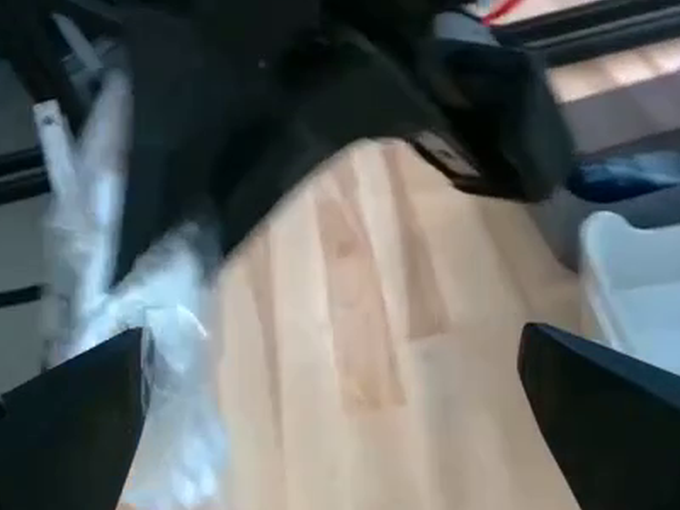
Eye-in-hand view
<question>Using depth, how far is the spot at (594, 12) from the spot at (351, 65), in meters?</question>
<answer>approx. 0.596 m</answer>
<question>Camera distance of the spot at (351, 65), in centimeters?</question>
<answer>approx. 12.2 cm</answer>
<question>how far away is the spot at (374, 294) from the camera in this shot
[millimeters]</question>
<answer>approx. 442 mm</answer>
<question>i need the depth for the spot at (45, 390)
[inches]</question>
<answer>approx. 2.9 in</answer>
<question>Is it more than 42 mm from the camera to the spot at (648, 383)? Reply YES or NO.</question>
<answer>YES</answer>
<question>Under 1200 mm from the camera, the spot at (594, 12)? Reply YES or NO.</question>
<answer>YES</answer>
